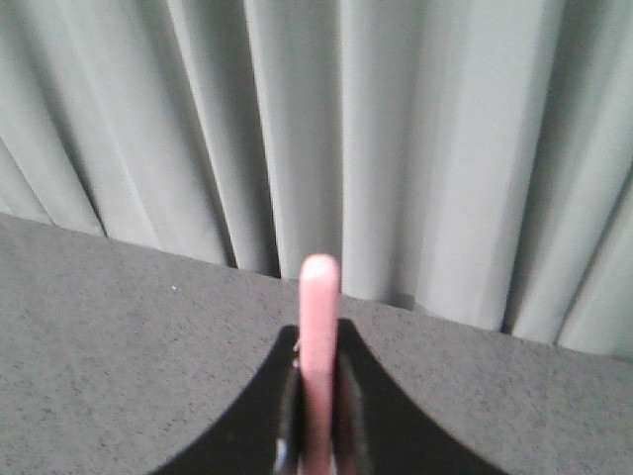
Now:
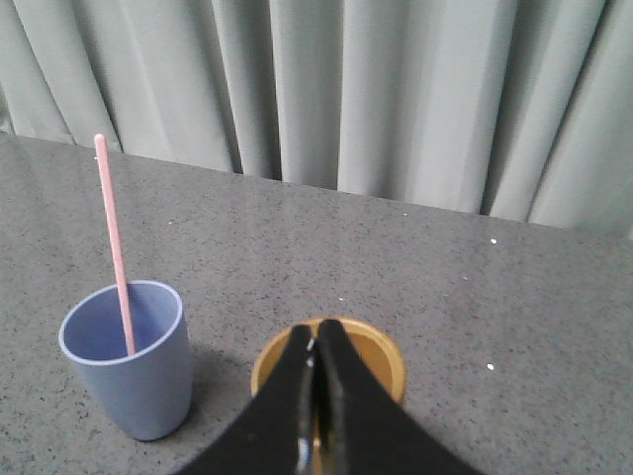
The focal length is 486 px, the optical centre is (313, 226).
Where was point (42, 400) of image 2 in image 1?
out of view
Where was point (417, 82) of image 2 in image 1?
[433, 192]
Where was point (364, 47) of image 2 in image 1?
[373, 157]
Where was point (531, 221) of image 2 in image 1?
[561, 344]
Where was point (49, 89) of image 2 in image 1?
[24, 170]
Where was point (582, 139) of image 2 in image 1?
[624, 273]
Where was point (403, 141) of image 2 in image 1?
[415, 246]
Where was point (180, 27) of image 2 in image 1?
[165, 122]
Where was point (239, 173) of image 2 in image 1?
[233, 268]
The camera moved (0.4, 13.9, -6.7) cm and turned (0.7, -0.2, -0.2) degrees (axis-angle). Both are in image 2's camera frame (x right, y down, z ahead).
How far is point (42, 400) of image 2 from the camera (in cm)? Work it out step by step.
In image 1: out of view, so can't triangulate
Depth ≈ 40.1 cm
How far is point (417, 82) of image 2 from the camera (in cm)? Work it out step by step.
In image 1: (433, 192)
Lens distortion: small
Without the rotation = (433, 192) rotated by (-0.7, 0.2, 0.2) degrees = (435, 198)
Disparity in y = 198 − 82 = 116 px
Pixels from centre = 198 − 226 = -28 px
Depth = (focal length × move down − pixels from centre × move ahead) / disparity = (486 × 13.9 − (-28) × (-6.7)) / 116 = (6755.4 − 187.6) / 116 = 6567.8 / 116 = 56.6 cm
